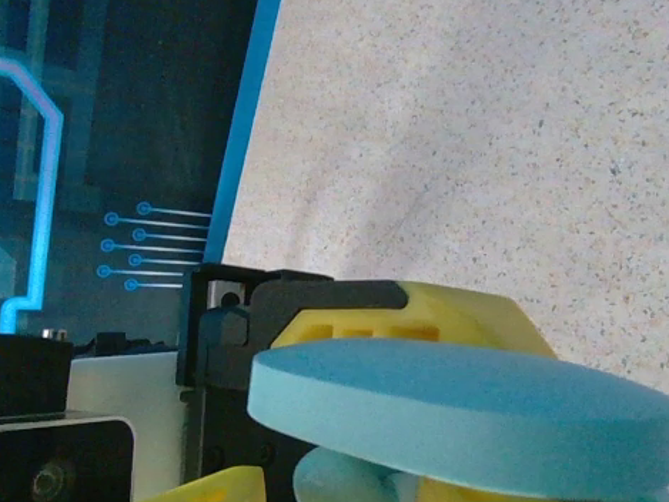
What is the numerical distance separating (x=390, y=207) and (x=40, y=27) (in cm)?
43.1

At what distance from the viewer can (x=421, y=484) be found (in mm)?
84

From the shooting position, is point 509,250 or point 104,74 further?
point 104,74

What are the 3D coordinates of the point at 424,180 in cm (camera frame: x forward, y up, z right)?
(46.5, 5.8, 7.4)

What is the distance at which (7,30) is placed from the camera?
59.3 cm

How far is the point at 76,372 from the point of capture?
5.23 inches

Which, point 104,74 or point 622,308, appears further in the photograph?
point 104,74

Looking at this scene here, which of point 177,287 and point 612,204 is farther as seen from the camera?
point 177,287

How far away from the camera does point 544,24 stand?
388 mm

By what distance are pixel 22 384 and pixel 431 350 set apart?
0.270ft

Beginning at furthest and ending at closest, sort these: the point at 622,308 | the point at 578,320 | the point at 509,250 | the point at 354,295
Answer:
the point at 509,250
the point at 578,320
the point at 622,308
the point at 354,295

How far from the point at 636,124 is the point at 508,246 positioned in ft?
0.36

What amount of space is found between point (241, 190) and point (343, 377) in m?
0.66

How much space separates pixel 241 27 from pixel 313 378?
2.418ft

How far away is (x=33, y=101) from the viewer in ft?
2.06

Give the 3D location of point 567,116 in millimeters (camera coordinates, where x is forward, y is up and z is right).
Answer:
(369, 88, 152)

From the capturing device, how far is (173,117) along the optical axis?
28.44 inches

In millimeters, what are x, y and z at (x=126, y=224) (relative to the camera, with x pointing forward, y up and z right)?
(735, 34, -274)

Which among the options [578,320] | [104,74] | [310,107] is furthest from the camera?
[104,74]

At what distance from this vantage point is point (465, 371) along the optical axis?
0.233ft

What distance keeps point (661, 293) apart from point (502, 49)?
0.21 metres

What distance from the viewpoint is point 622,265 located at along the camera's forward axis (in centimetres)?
33.3

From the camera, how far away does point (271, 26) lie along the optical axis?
0.69 meters
